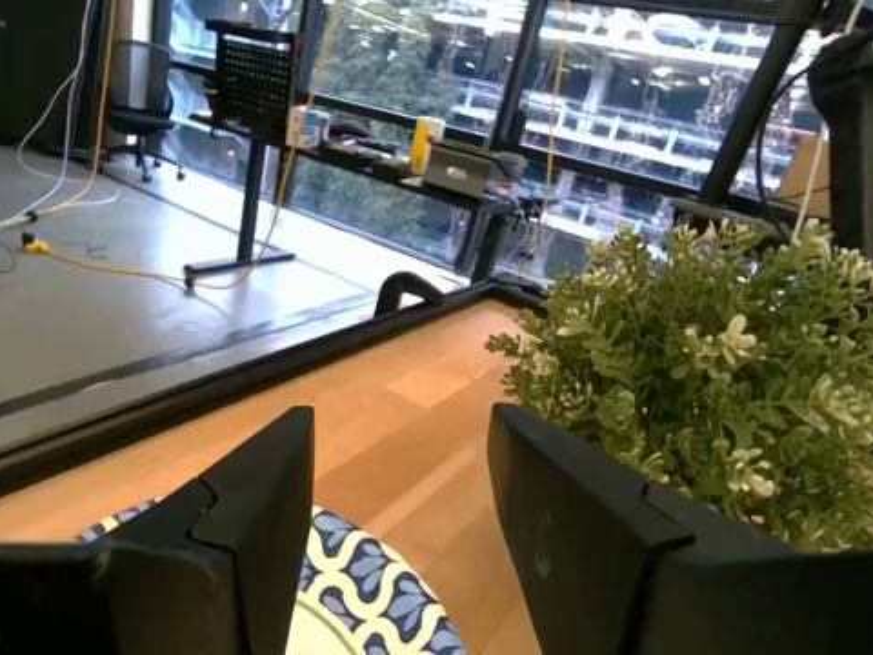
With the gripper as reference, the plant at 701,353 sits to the right.
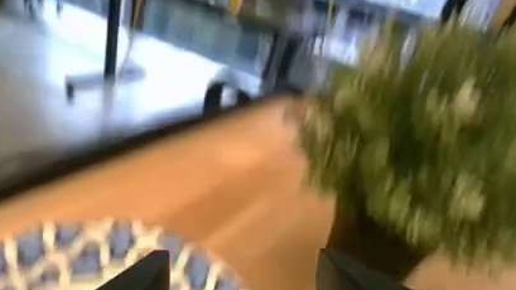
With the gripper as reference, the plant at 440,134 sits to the right.
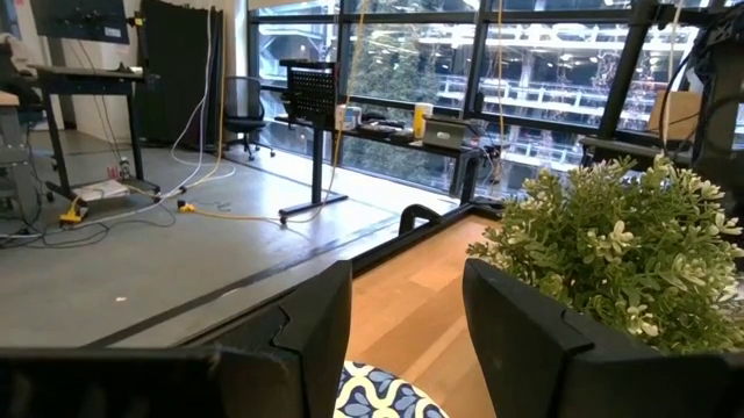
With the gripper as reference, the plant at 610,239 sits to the right.
